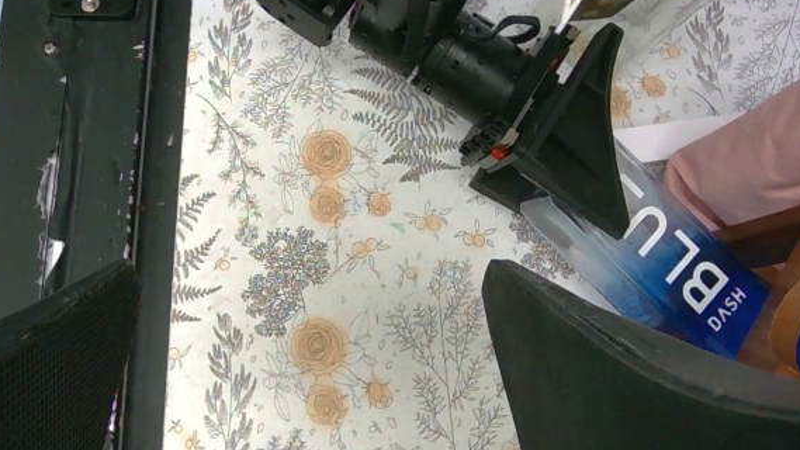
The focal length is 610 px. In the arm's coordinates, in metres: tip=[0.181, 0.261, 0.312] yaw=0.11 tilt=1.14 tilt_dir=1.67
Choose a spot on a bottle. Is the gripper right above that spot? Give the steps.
Bottle: at (685, 279)
Where the gripper would land: (308, 336)
Error right in the picture ≈ 0.230 m
Error up in the picture ≈ 0.029 m
Picture right, in the arm's axes = (cos(yaw), sin(yaw)) = (cos(0.11), sin(0.11)) = (0.994, 0.110)
Picture up, in the arm's axes = (-sin(yaw), cos(yaw)) = (-0.110, 0.994)
Move = error right × picture right + error up × picture up = 0.230 × (0.994, 0.110) + 0.029 × (-0.110, 0.994) = (0.225, 0.054) m
Target = tip + move = (0.181, 0.261) + (0.225, 0.054) = (0.406, 0.315) m
Length of the move = √(0.225² + 0.054²) = 0.231 m
Lined up (within 0.02 m)? 0.231 ≥ 0.02, so no
